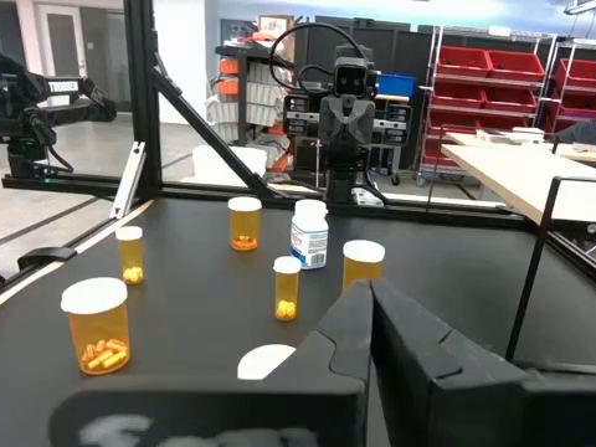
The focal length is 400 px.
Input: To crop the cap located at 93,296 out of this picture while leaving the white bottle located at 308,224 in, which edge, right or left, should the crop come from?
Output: left
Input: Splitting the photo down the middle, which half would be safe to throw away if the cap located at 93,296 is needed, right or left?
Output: right
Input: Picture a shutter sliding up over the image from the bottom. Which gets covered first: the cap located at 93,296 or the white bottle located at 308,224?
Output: the cap
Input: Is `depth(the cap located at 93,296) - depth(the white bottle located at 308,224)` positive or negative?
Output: negative
